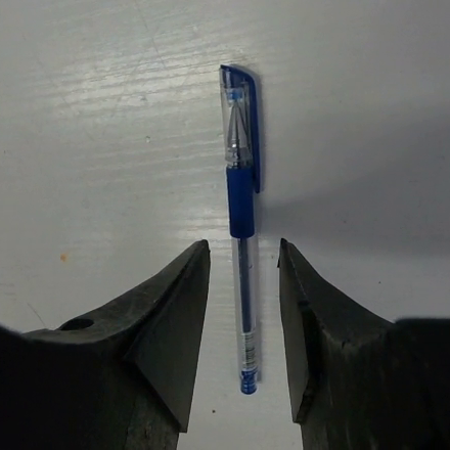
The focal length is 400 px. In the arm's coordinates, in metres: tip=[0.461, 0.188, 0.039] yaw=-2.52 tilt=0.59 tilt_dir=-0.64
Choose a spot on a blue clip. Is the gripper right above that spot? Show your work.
Blue clip: at (240, 77)
Going straight down, the gripper lands at: (254, 231)
Gap right in the picture ≈ -0.005 m
Gap up in the picture ≈ 0.062 m
Picture right, in the arm's axes = (cos(yaw), sin(yaw)) = (cos(-2.52), sin(-2.52)) = (-0.813, -0.582)
Picture up, in the arm's axes = (-sin(yaw), cos(yaw)) = (0.582, -0.813)
Move = gap right × picture right + gap up × picture up = -0.005 × (-0.813, -0.582) + 0.062 × (0.582, -0.813) = (0.040, -0.047) m
Target = tip + move = (0.461, 0.188) + (0.040, -0.047) = (0.501, 0.141) m
Distance to move = √(0.040² + (-0.047)²) = 0.062 m
Lined up (within 0.02 m)? 0.062 ≥ 0.02, so no
